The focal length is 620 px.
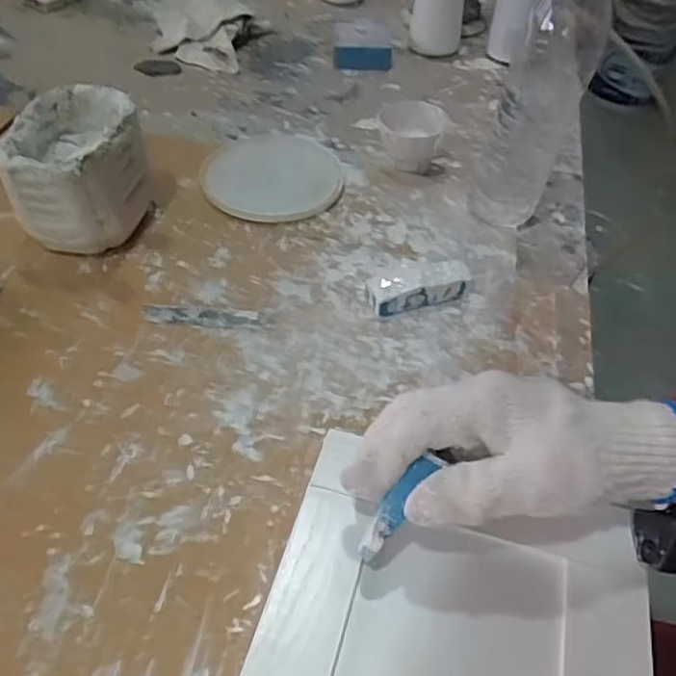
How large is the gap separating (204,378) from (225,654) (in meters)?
0.168

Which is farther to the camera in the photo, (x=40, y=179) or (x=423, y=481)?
(x=40, y=179)

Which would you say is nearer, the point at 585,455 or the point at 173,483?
the point at 585,455

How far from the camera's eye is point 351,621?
0.294 meters

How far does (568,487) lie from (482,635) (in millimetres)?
85

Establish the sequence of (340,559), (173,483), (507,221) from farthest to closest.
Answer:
(507,221) → (173,483) → (340,559)

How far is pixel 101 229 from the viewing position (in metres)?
0.453

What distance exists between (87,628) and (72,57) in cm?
67.0

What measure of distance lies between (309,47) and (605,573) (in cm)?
68.8

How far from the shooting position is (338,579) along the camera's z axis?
1.000 feet

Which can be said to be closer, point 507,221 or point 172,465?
point 172,465

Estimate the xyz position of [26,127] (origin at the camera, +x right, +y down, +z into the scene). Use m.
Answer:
(-0.224, -0.152, 0.447)

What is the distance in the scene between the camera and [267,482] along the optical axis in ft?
1.152

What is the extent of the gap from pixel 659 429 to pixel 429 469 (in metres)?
0.105

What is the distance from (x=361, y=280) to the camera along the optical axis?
1.538ft

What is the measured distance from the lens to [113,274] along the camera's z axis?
0.464 metres

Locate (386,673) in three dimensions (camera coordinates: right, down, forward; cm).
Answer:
(2.2, 15.2, 28.2)

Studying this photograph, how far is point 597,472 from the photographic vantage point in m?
0.274

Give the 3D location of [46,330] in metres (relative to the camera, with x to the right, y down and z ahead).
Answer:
(-0.198, -0.005, 0.423)

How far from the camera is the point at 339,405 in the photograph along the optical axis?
39.1 cm

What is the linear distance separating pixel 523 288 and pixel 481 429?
22.5 centimetres

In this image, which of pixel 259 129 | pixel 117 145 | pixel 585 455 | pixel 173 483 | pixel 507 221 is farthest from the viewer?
pixel 259 129

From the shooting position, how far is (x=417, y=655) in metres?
0.287
